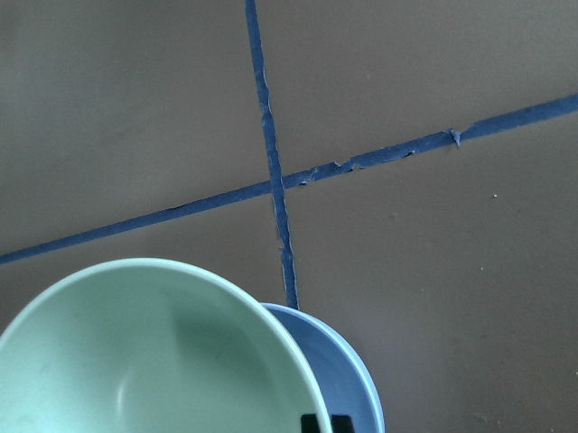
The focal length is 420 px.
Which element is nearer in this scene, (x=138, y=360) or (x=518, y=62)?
(x=138, y=360)

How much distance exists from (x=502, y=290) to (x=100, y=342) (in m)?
0.21

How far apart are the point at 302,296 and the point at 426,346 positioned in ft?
0.29

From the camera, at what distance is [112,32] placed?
421 mm

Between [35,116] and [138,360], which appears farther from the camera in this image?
[35,116]

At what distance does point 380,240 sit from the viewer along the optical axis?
0.907 ft

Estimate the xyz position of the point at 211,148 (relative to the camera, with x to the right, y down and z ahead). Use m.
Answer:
(-0.065, -0.056, 0.347)

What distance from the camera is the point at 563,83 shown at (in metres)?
0.24

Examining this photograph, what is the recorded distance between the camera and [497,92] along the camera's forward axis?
0.839 ft

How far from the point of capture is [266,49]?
33.5 cm

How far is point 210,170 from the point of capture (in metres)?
0.34

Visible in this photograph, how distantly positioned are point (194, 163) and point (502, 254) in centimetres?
24.2

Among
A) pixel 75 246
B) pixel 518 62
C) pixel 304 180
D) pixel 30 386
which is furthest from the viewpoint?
pixel 75 246

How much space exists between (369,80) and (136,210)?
23.0 centimetres

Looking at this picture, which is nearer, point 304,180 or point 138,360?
point 138,360

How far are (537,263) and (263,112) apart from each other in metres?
0.21

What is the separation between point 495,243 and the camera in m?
0.25

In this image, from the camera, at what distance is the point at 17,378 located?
0.555 feet

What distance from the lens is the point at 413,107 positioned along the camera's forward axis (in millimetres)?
277

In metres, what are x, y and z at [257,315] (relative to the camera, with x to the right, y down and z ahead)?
(-0.014, 0.043, 0.178)

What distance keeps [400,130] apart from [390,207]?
0.05 metres

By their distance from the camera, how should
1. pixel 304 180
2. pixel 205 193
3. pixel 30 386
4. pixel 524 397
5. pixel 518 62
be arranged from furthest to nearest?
pixel 205 193 → pixel 304 180 → pixel 518 62 → pixel 524 397 → pixel 30 386

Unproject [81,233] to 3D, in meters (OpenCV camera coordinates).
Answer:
(-0.202, 0.018, 0.405)
